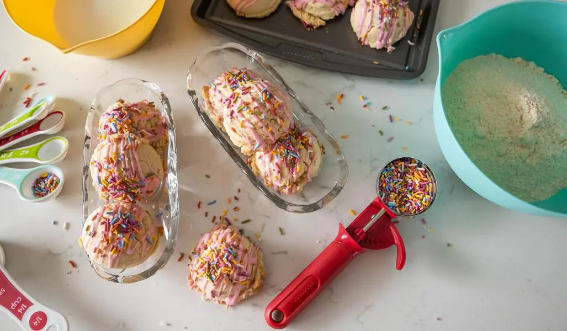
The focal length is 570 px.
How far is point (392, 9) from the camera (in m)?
0.584
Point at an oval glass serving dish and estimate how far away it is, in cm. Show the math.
Position in the image: (158, 201)
Edges: (125, 80), (144, 278)
Size in pixels = √((144 − 125)² + (278 − 80)²) = 199 px
Real size ≈ 20.0 cm
Depth = focal length × real size / size in pixels = 570 × 20.0 / 199 = 57.3 cm
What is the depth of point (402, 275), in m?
0.551
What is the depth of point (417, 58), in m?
0.597
